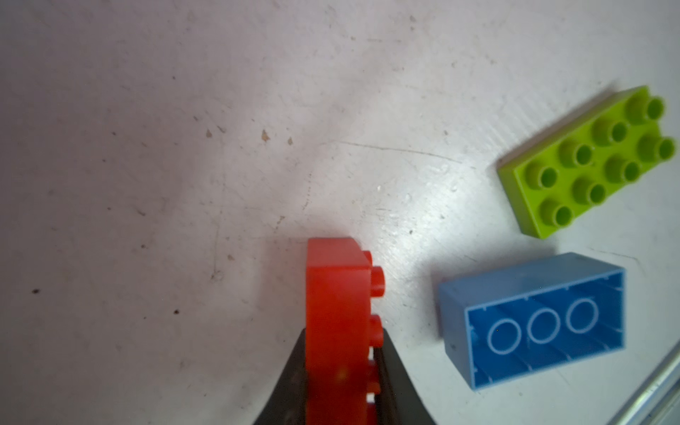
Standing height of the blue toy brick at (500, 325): 2.4cm.
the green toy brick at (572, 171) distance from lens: 9.6cm.
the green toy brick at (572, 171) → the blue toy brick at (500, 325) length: 6.5cm.
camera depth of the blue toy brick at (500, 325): 9.2cm.
